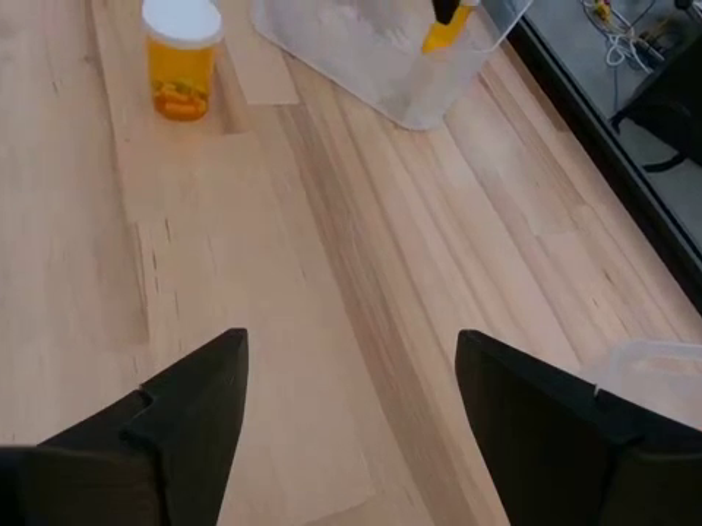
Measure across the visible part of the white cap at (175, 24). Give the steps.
Real size: about 4.3 cm
Endpoints: (145, 24), (221, 24)
Size in the image = 221 - 145 = 76 px
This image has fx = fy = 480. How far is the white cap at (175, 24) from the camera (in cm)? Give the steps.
Depth = focal length * real size / size in the image = 480 * 4.3 / 76 = 27.2 cm
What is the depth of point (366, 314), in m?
0.282
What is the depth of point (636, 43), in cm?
229.6
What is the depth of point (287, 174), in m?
0.321
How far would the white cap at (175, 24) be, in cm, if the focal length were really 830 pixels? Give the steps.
Depth = focal length * real size / size in the image = 830 * 4.3 / 76 = 47.0 cm
